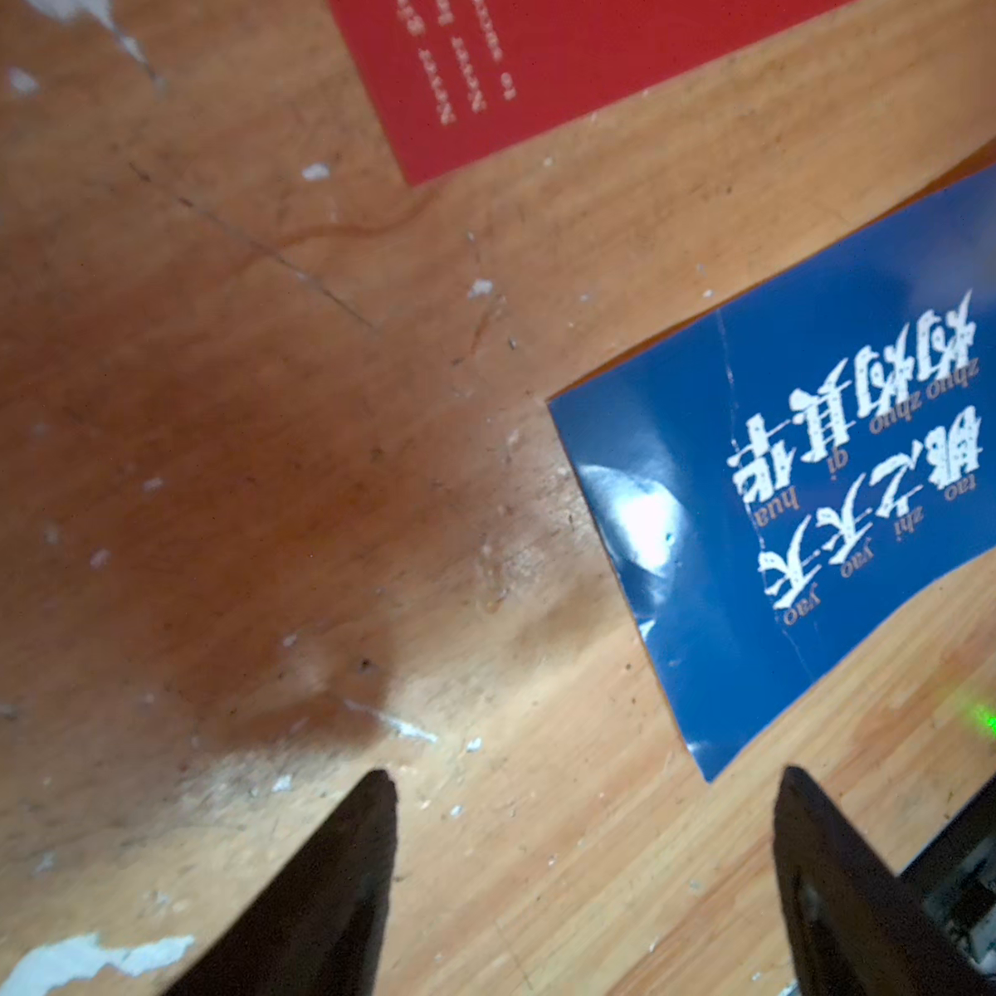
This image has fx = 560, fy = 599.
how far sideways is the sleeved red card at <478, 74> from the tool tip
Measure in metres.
0.015 left
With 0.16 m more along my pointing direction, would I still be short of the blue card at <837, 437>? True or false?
false
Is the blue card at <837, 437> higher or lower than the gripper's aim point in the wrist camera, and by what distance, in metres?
0.037 up
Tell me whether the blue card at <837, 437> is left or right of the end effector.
right
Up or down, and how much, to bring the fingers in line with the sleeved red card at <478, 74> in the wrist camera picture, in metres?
0.102 up
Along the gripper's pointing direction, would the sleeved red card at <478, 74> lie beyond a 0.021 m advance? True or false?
true
